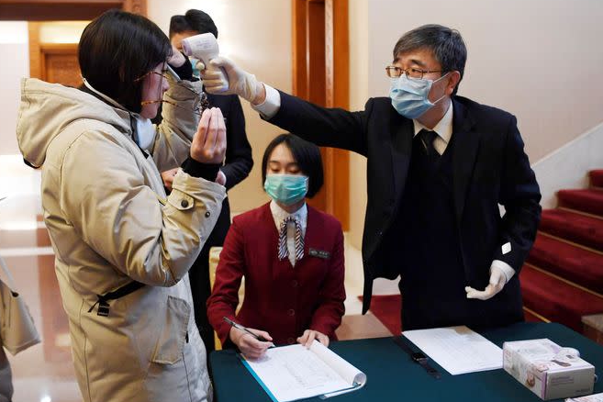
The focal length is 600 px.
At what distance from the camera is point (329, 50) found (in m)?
5.00

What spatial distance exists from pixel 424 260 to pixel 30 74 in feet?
40.6

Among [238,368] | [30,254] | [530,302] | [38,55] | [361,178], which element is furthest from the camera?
[38,55]

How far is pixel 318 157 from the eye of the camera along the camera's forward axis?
87.4 inches

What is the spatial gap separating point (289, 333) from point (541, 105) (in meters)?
3.56

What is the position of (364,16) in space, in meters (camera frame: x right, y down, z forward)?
(0.46, -1.33, 4.37)

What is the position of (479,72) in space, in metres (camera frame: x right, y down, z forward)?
(1.35, -0.98, 4.60)

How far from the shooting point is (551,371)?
1394mm

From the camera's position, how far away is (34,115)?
4.20ft

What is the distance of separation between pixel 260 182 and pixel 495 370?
455cm

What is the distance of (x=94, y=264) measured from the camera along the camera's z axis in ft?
4.25

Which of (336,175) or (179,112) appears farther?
(336,175)

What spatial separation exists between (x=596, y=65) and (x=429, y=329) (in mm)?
3896

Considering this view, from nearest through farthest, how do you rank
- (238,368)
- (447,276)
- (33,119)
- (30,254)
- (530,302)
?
(33,119) → (238,368) → (447,276) → (530,302) → (30,254)

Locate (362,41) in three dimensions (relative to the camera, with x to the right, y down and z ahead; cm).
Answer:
(45, -118, 447)

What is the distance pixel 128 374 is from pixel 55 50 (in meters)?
12.2

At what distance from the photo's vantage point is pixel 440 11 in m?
4.43

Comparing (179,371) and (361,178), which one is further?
(361,178)

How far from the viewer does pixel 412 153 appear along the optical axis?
1.85 metres

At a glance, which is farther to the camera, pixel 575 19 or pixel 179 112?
pixel 575 19

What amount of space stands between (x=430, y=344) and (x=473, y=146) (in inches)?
23.4

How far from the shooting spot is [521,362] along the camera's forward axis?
1.47 metres

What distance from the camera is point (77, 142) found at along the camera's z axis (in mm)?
1203
